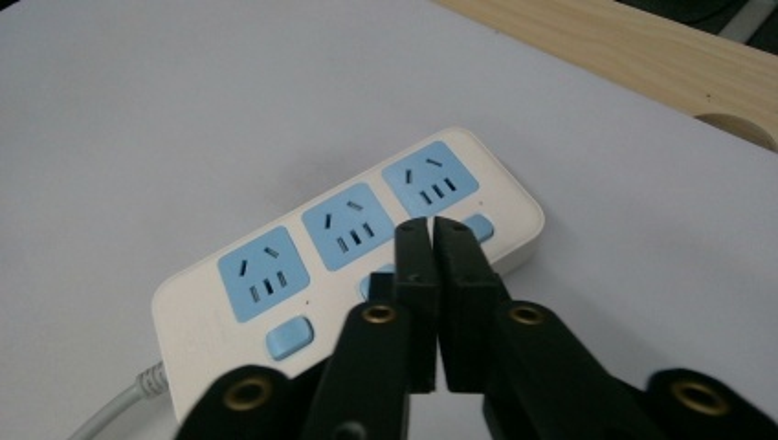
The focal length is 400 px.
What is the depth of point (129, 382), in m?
0.187
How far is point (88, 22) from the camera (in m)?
0.349
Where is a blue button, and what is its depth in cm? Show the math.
Pixel: (290, 336)
Edges: (269, 348), (310, 327)
Apparent size = √((310 − 269)² + (348 − 327)²) = 46 px
Real size ≈ 1.7 cm
Distance = focal length × real size / apparent size = 400 × 1.7 / 46 = 14.8 cm
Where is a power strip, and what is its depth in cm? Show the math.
Pixel: (252, 308)
Edges: (162, 353), (515, 182)
Apparent size = √((515 − 162)² + (353 − 182)²) = 392 px
Real size ≈ 16.5 cm
Distance = focal length × real size / apparent size = 400 × 16.5 / 392 = 16.8 cm
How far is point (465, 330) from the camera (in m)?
0.075
